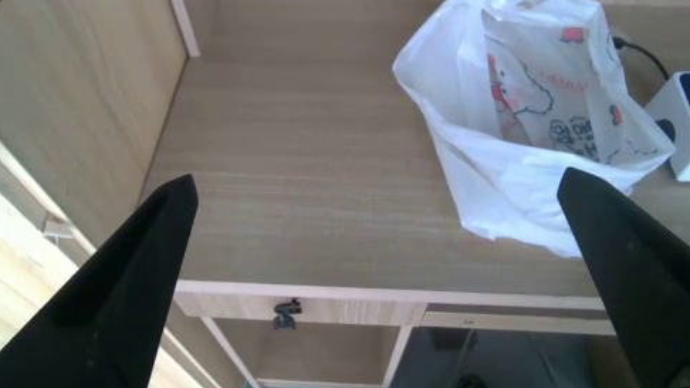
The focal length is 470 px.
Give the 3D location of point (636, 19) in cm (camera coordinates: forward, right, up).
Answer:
(68.6, 41.2, 24.7)

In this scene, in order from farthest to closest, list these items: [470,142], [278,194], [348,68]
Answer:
[348,68]
[278,194]
[470,142]

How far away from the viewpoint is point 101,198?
0.411 metres

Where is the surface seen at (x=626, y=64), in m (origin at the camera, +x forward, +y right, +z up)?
(0.629, 0.366, 0.168)

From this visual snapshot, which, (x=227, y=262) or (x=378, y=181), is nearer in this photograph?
(x=227, y=262)

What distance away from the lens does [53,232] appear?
35.1 cm

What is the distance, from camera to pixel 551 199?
41.6cm

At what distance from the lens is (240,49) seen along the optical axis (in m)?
0.634

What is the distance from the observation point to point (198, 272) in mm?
444

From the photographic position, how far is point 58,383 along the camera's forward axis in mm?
71

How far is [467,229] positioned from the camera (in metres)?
0.451

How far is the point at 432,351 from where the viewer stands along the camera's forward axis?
1.089 metres

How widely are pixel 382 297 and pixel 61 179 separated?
29.0cm

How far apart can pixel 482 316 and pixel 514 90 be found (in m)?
0.274

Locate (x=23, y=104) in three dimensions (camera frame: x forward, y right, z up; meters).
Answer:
(0.308, -0.214, 0.059)

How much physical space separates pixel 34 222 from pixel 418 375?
2.985ft

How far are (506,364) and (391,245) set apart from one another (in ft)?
2.501

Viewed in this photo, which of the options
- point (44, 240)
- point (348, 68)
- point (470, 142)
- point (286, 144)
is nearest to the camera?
point (44, 240)

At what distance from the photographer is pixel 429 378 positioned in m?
1.057

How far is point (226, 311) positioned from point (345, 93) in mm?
299

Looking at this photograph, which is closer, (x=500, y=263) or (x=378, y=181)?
(x=500, y=263)

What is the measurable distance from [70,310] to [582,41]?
61.9cm

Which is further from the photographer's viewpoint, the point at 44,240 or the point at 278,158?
the point at 278,158
